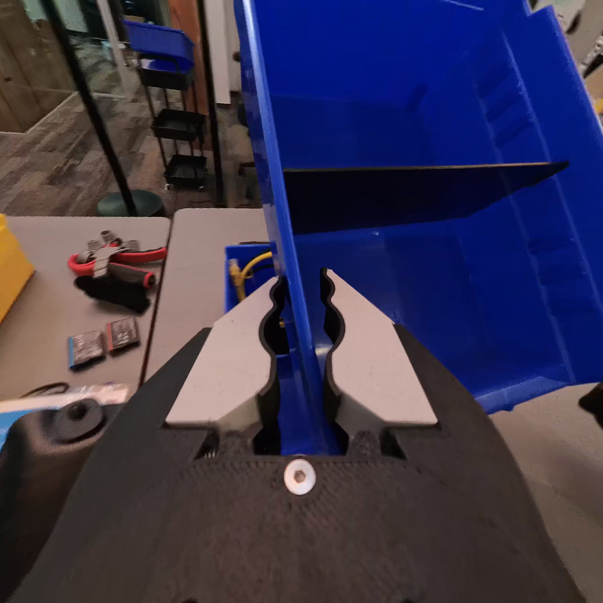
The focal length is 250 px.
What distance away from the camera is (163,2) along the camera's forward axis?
3676 millimetres

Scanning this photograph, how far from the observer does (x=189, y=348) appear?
0.277ft

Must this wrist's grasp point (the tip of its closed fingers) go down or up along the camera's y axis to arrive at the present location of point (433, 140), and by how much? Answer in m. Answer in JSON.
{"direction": "up", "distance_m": 0.143}

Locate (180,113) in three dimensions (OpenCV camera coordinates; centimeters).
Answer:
(-83.6, -129.6, 174.8)

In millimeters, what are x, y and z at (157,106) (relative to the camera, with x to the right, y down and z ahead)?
(-1673, -2266, 2946)

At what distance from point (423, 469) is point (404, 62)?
0.970 ft

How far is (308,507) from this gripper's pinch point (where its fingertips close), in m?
0.119

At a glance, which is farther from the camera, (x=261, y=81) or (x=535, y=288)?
(x=535, y=288)

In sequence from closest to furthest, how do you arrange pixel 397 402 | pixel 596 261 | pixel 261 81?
pixel 397 402 < pixel 261 81 < pixel 596 261

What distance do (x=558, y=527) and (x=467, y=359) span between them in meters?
0.286

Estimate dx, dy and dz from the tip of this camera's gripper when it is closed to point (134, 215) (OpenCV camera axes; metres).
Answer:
(-1.026, -0.512, 1.407)

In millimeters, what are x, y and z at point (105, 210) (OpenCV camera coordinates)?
(-1189, -549, 1534)

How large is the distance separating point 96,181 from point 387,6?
2369 mm

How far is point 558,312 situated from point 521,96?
0.160 metres

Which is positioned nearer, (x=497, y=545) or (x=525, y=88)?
(x=497, y=545)

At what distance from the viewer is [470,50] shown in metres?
0.211

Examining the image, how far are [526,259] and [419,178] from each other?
0.385 feet

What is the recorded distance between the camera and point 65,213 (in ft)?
5.177

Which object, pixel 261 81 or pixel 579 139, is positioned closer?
pixel 261 81

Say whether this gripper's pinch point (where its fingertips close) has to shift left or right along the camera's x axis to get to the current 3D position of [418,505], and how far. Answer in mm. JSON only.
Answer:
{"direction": "right", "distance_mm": 21}

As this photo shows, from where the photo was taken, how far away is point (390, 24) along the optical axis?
0.190 meters

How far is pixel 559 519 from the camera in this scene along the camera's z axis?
303mm

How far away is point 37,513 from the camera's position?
0.229 metres

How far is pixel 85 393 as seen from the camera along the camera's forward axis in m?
0.306

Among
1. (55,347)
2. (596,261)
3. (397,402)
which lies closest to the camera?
(397,402)

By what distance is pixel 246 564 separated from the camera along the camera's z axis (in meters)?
0.039
